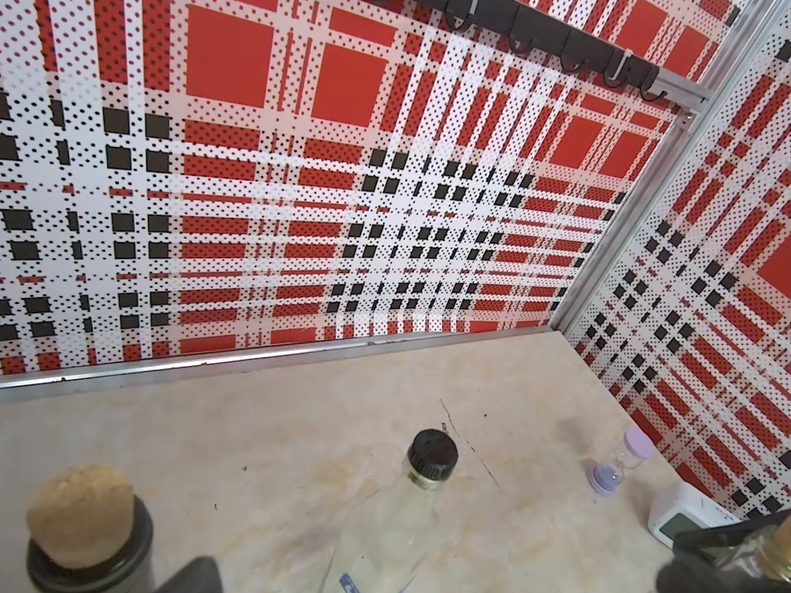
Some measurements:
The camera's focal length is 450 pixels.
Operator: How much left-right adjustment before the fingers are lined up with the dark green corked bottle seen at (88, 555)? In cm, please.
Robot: Left 9.2 cm
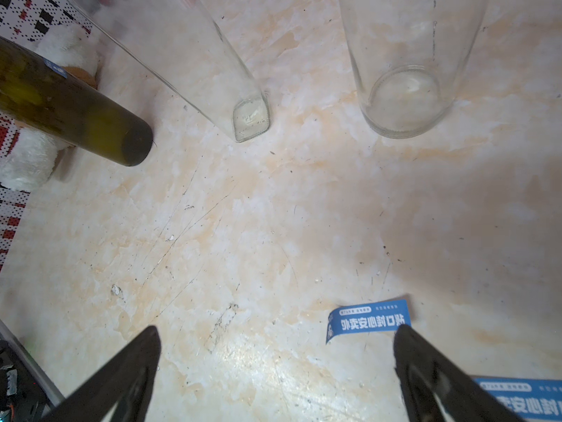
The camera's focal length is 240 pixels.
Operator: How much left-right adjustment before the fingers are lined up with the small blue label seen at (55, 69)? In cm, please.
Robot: Left 25.4 cm
